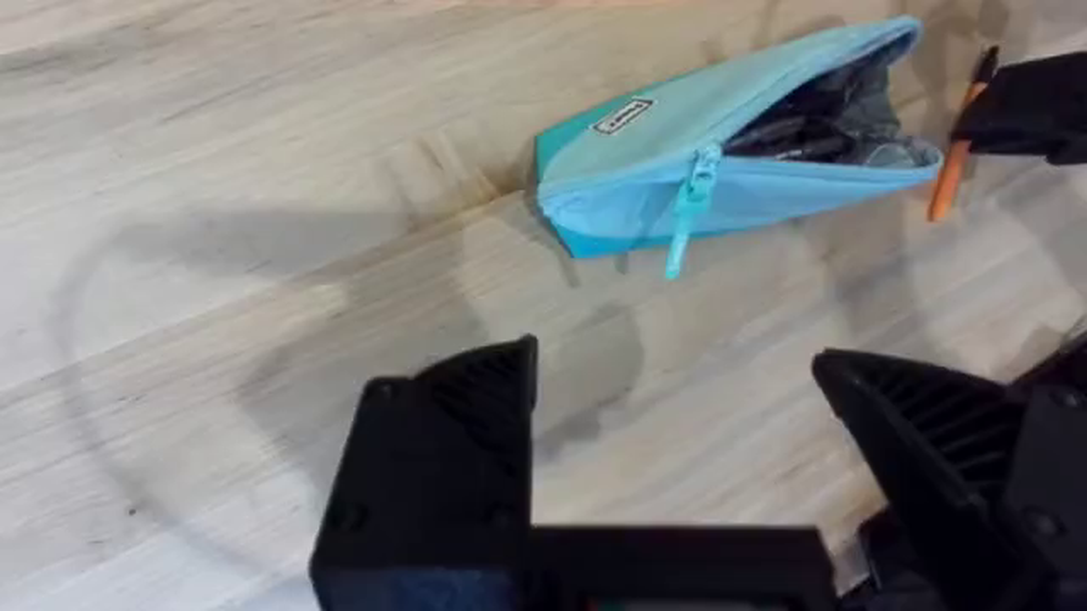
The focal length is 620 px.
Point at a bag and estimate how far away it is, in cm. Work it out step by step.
Location: (756, 143)
Opposite edges: (711, 66), (770, 223)
Span in the image = √((770 - 711)² + (223 - 66)²) = 168 px
Physical span ≈ 9.4 cm
Distance from the camera = focal length × physical span / span in the image = 620 × 9.4 / 168 = 34.7 cm
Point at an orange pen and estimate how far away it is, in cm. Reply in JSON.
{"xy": [957, 155], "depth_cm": 46.2}
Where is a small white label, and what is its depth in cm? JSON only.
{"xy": [636, 107], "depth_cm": 33.8}
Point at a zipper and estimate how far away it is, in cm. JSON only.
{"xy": [692, 201], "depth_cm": 30.6}
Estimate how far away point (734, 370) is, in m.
0.416
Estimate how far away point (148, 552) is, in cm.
30.1
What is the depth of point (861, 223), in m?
0.450
